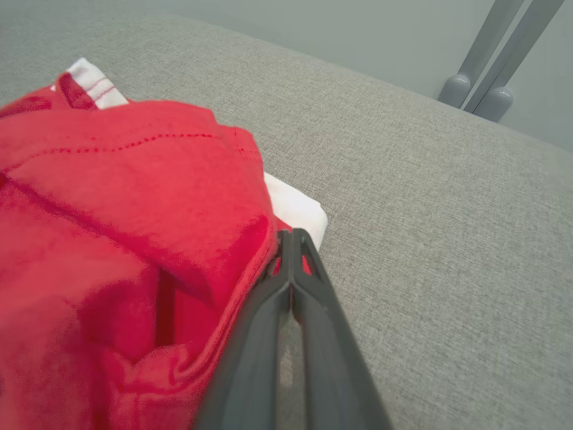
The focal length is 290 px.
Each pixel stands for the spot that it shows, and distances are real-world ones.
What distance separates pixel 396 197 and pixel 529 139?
15.2 cm

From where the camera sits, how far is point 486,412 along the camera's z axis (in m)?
0.124

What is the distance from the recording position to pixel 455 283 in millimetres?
154

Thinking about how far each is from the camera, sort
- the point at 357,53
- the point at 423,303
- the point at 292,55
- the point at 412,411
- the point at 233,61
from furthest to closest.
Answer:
the point at 357,53 > the point at 292,55 > the point at 233,61 > the point at 423,303 > the point at 412,411

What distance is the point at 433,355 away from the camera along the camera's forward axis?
13.5cm

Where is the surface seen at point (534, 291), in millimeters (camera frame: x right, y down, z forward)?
(131, 41, 155)

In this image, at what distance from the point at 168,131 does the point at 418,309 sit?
137mm

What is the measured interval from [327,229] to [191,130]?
94 millimetres

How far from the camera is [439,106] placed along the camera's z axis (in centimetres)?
25.7

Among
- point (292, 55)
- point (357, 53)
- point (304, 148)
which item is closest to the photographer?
point (304, 148)

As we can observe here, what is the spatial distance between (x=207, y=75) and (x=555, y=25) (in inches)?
18.95

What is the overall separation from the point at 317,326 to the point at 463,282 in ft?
0.402

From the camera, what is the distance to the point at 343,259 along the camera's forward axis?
157 mm

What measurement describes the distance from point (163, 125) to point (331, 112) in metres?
0.157

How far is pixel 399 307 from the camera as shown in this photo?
0.146 metres

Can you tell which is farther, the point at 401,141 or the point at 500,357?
the point at 401,141

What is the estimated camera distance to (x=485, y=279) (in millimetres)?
157

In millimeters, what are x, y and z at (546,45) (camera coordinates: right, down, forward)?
(374, -244, 412)

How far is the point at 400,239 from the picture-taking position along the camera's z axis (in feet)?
0.546

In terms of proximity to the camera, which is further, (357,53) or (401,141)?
(357,53)

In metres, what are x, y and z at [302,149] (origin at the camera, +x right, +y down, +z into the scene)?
(0.011, -0.045, 0.201)

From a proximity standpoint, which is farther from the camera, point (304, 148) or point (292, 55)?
point (292, 55)

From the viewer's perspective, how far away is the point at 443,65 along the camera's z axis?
495mm
